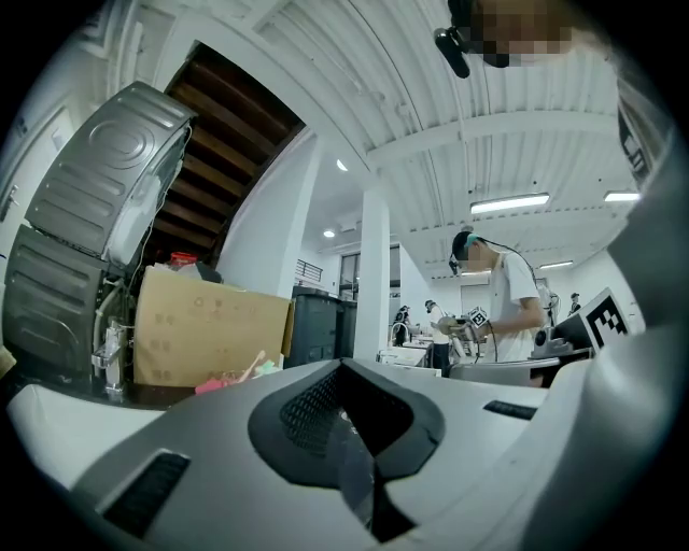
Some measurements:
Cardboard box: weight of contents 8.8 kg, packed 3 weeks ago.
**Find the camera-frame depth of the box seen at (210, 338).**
39.1 centimeters

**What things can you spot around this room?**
I can see a cardboard box, stacked grey metal appliances, dark bins, a white pillar, ceiling lights and several people.

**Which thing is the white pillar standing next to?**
The white pillar is next to the dark bins.

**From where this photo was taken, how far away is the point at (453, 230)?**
261.6 centimeters

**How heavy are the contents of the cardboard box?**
The contents of the cardboard box weigh 8.8 kg.

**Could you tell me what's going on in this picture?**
A fisheye view shows a white-walled workspace where a person in a white T-shirt and dark cap stands working with equipment, with stacked appliances and a cardboard box off to the left.

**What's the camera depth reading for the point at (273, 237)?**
101.5 centimeters

